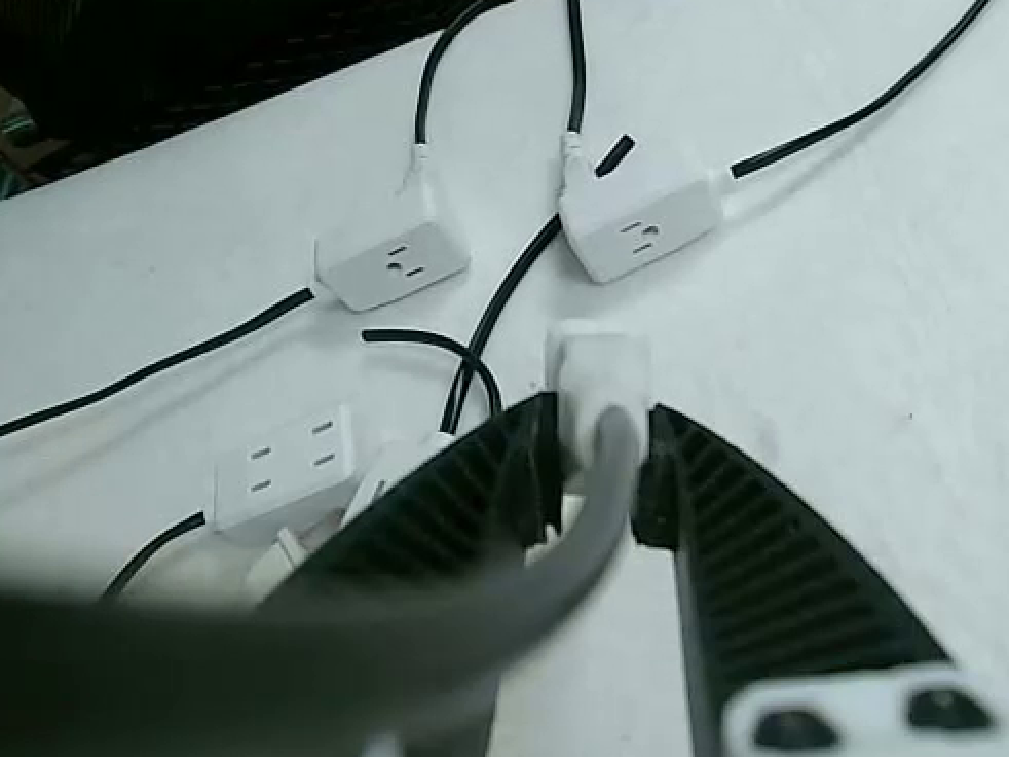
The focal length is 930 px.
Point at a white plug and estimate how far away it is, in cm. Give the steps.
Position in the image: (294, 474)
Edge pixels: (208, 510), (353, 456)
Apparent span = √((353 − 208)² + (510 − 456)²) = 155 px
Real span ≈ 5.0 cm
Distance from the camera = focal length × real span ÷ apparent span = 930 × 5.0 ÷ 155 = 30.0 cm
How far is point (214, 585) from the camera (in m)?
0.30
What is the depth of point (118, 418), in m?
0.35
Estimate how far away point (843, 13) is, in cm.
34.6
